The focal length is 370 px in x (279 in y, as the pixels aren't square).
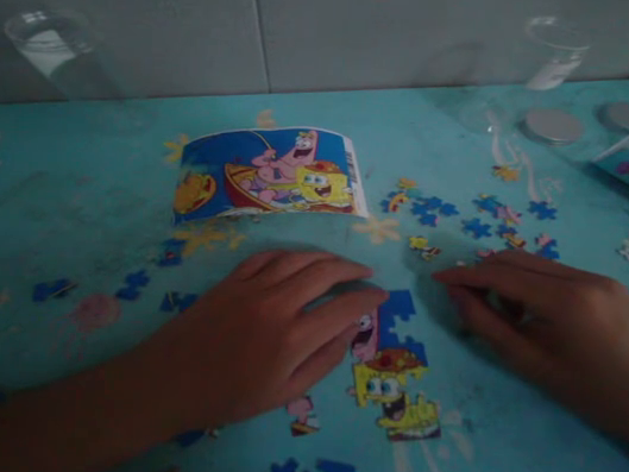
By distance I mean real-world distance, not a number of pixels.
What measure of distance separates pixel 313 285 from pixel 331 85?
0.262 metres

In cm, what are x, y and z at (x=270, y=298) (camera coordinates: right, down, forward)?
(-2.4, 4.4, 21.5)

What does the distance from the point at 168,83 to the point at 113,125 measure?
0.071m

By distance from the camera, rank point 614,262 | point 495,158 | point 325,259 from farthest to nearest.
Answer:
point 495,158
point 614,262
point 325,259

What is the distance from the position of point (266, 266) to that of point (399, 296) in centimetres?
9.7

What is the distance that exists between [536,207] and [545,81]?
0.130 meters

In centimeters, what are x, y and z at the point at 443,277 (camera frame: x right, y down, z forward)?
(8.3, 3.4, 24.5)

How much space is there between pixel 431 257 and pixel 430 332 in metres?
0.065

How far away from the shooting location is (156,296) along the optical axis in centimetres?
26.3

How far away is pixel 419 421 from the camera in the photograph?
9.47 inches

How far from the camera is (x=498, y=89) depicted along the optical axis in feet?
1.149

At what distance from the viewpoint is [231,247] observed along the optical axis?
279 millimetres

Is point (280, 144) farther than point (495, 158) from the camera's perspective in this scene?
No

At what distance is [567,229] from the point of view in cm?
29.0

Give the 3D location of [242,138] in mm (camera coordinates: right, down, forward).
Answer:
(-60, -106, 290)

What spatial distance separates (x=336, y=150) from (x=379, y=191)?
2.28 inches

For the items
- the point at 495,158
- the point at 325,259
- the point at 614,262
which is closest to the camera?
the point at 325,259

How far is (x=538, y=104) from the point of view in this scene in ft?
1.128

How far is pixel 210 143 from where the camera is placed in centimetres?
29.5

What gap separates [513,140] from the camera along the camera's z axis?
32.4 centimetres

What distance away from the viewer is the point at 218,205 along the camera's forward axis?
26.8 cm
